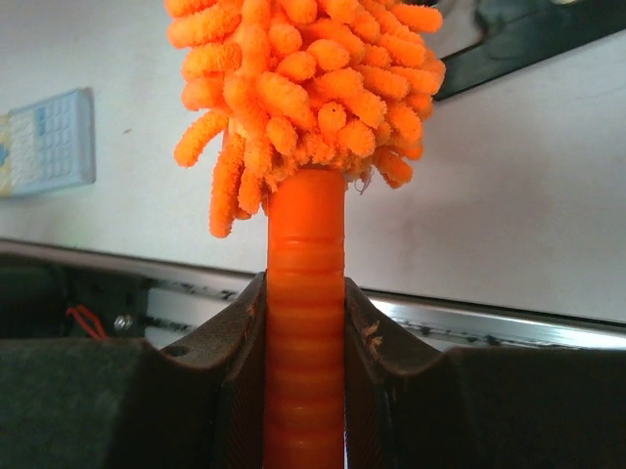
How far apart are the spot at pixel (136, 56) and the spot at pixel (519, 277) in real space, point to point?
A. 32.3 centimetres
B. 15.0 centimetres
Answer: A
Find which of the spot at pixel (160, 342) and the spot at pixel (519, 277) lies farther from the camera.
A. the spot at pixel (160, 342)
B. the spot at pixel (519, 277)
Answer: A
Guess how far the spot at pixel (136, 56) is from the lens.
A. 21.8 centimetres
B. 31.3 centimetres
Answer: B
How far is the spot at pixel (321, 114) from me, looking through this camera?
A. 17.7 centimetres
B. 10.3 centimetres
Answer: B
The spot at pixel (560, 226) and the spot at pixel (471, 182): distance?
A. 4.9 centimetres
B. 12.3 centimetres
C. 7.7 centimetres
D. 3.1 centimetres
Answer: A
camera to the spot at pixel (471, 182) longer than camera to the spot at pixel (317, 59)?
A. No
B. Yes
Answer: B
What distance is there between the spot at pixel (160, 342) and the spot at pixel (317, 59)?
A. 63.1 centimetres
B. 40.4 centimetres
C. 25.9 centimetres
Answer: C
